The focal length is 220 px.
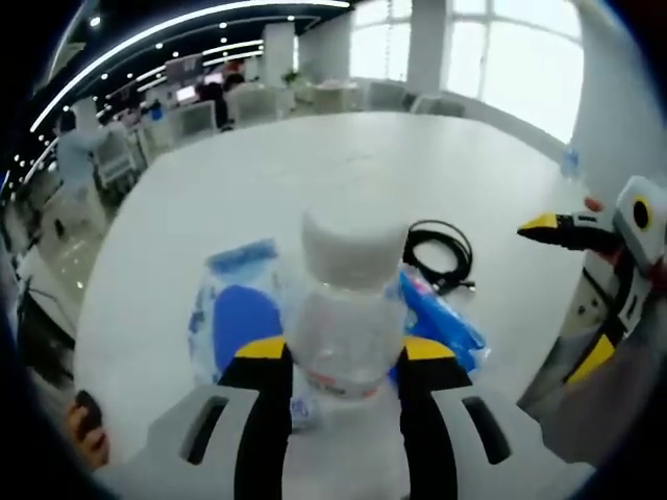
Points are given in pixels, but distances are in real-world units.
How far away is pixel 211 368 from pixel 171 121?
2334 mm

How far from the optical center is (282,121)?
0.89m

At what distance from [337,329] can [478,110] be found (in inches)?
108.53

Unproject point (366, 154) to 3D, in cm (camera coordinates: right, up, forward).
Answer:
(6.4, 23.7, 54.8)

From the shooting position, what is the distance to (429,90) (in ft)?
7.31

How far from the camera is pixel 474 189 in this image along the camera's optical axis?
0.45 meters

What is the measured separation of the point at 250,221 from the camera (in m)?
0.34

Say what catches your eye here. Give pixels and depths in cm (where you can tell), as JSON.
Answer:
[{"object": "clear bottle", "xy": [349, 313]}, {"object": "white desk", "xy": [261, 188], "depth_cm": 41.5}, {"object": "blue packet", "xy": [238, 313], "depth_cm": 20.6}]

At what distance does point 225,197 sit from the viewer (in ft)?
1.29

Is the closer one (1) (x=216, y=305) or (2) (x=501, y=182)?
(1) (x=216, y=305)

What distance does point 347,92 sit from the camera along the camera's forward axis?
8.367 ft

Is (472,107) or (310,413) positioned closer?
(310,413)

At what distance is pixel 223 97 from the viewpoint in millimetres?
1553

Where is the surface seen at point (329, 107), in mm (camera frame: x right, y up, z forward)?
(-185, 2053, 2873)

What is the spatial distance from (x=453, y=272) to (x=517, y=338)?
0.411ft

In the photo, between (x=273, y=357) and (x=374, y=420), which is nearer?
(x=273, y=357)

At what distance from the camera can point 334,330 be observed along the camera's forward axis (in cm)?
7.7

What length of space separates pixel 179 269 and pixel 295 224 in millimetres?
193
